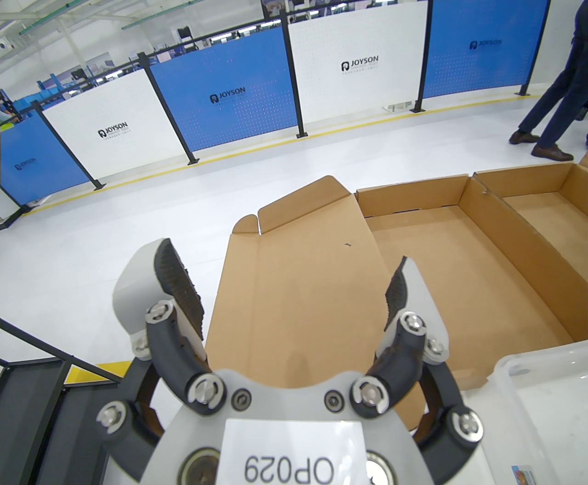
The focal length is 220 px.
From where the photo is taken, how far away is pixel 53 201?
246.2cm

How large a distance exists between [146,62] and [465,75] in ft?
10.646

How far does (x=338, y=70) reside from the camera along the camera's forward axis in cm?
209.3

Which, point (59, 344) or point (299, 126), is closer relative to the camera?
point (59, 344)

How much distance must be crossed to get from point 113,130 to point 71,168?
72.8cm

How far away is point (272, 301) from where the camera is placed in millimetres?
319

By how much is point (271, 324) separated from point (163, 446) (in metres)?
0.247

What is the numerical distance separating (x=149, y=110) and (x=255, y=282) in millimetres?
2427

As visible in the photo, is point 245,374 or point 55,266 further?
point 55,266

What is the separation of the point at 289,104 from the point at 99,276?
2.234 metres

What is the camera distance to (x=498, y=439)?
16.0 centimetres

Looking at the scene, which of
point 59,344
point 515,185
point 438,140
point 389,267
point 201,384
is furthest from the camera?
point 438,140

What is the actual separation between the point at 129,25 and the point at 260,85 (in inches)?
130.94

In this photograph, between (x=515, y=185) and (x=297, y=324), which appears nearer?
(x=297, y=324)

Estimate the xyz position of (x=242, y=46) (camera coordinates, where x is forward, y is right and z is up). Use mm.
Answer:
(1794, -373, 1718)

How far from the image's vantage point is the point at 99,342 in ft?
3.649

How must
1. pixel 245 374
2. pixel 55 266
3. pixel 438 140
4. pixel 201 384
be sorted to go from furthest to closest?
1. pixel 438 140
2. pixel 55 266
3. pixel 245 374
4. pixel 201 384

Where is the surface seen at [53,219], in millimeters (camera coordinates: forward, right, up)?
(2161, -2451, 290)

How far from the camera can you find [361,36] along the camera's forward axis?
6.322 feet

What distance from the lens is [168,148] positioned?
2.245m

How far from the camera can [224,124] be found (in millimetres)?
2193

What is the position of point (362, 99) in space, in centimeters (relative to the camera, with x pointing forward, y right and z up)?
(233.7, 83.4, 161.4)

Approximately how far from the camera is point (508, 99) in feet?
7.556
